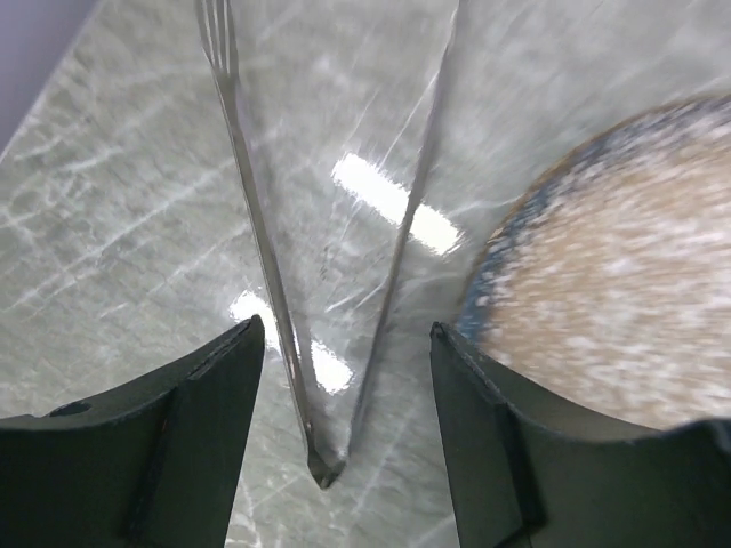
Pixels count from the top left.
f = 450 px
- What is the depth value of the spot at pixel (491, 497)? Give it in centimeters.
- 7.8 cm.
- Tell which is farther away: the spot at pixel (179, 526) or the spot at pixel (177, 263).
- The spot at pixel (177, 263).
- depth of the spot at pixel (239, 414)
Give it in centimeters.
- 12.3 cm.
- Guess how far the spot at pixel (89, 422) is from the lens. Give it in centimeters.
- 6.4 cm.
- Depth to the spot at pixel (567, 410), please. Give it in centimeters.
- 7.8 cm.
